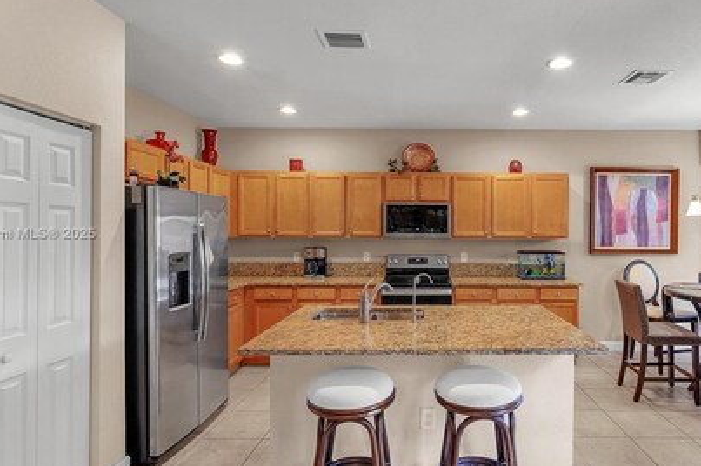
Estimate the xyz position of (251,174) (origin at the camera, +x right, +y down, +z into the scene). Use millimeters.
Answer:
(-1028, -638, 5396)

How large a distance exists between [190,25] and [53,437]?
7.40ft

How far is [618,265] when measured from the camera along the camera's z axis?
505cm

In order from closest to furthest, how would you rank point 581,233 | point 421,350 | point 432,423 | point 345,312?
point 421,350, point 432,423, point 345,312, point 581,233

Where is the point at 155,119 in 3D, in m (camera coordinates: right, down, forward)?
(-1.70, -1.03, 4.61)

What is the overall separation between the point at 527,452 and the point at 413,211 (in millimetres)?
3154

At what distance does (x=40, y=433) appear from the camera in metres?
2.45

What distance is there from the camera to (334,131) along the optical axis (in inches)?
219

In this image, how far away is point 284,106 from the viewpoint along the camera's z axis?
4.63 metres

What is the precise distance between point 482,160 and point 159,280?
3703 millimetres

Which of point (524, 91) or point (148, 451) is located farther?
point (524, 91)

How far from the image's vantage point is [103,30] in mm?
2775

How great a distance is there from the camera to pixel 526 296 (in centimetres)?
474

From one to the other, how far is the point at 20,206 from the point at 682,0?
3295 mm

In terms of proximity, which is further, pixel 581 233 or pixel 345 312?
pixel 581 233

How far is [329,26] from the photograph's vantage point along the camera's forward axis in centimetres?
276

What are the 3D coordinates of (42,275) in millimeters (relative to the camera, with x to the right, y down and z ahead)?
(-1396, 200, 2461)

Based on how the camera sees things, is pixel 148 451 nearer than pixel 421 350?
No

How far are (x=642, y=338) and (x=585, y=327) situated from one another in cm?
160

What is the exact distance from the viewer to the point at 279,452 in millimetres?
2547

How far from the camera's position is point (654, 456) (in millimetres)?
2665

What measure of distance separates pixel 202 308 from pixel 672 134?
17.4 feet

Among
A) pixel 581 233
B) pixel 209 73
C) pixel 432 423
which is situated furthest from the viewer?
pixel 581 233
